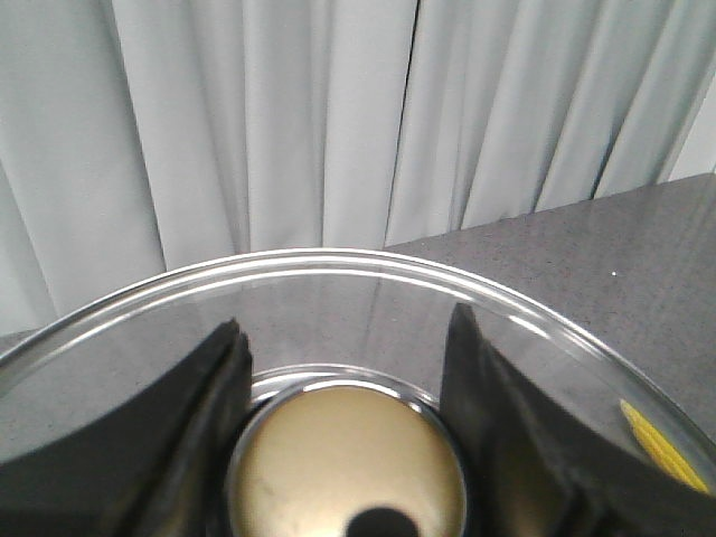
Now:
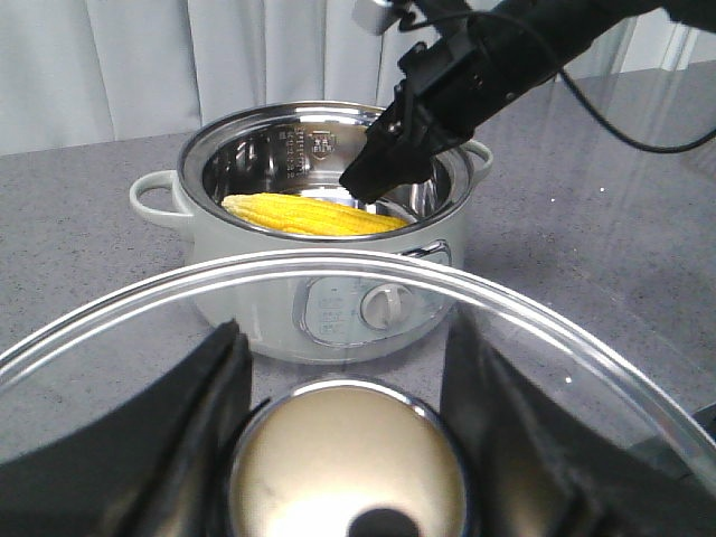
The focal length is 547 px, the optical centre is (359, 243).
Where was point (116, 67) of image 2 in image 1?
[56, 249]
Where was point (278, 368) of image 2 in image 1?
out of view
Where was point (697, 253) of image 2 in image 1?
out of view
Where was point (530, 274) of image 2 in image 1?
out of view
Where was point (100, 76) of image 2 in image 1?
[34, 261]
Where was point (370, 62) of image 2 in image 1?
[379, 204]
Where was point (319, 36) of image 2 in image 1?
[317, 182]
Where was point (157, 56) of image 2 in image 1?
[109, 230]
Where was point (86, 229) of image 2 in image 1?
out of view
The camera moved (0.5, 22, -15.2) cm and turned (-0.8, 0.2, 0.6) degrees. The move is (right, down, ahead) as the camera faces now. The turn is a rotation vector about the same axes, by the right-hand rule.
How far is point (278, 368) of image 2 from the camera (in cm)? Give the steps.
In image 1: out of view, so can't triangulate
Depth ≈ 42.1 cm
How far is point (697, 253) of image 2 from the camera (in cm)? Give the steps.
In image 1: out of view, so can't triangulate
Depth ≈ 60.0 cm
